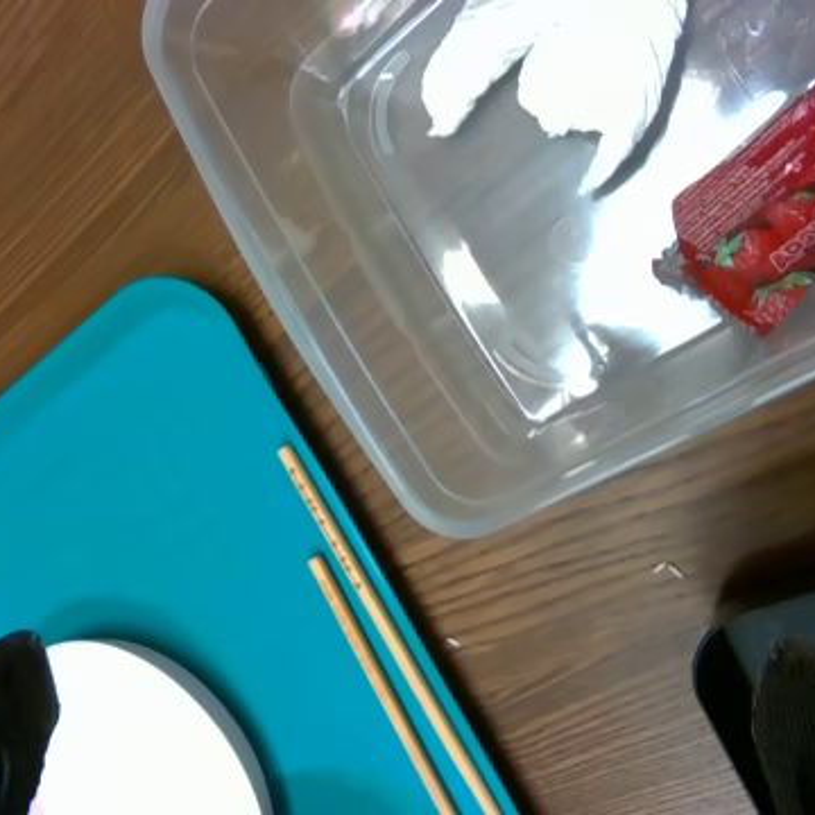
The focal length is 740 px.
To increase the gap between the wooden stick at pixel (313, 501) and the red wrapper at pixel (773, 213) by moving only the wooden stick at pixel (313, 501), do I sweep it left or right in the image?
left

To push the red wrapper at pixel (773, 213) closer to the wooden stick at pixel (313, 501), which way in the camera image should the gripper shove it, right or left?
left

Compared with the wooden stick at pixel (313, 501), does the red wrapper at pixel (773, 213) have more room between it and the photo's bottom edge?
yes

